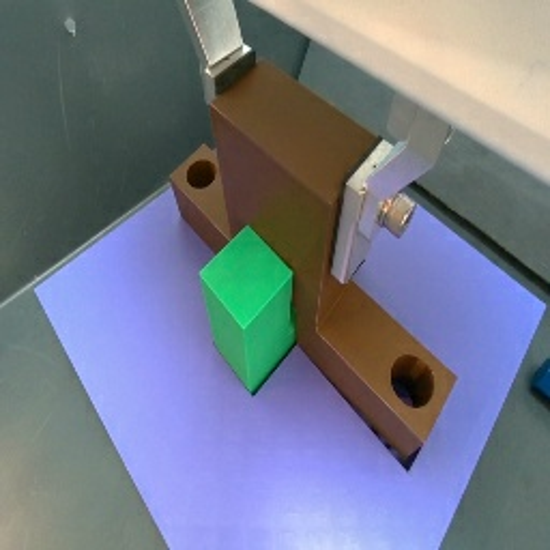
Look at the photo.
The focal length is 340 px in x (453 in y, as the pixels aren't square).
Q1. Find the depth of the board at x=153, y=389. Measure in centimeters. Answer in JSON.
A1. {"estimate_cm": 17.8}

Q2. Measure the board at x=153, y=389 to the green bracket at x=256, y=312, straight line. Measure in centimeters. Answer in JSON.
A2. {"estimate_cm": 7.6}

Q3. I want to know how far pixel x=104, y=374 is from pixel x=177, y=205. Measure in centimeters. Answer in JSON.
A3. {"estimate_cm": 9.5}

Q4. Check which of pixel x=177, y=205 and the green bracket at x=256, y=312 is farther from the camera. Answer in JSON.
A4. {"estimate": "pixel x=177, y=205"}

